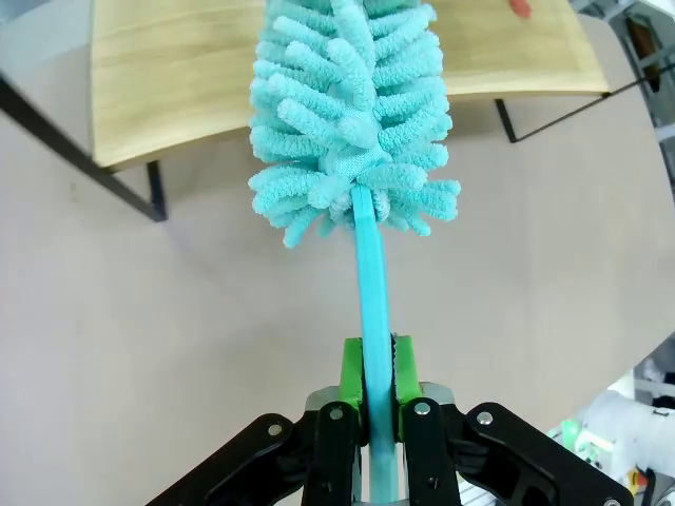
Point (112, 156) is how far from the camera in cm?
It's 17.1 cm away.

Point (540, 320) is how far from the camera in cm?
It's 41.8 cm away.

Point (513, 52) is how far from the camera in cm?
It's 23.7 cm away.

Point (327, 449) is how far from the camera in cm?
It's 8.9 cm away.

Point (135, 463) is how far from the camera in cm?
It's 30.2 cm away.

Point (596, 292) is how far from the camera in cm?
It's 44.6 cm away.

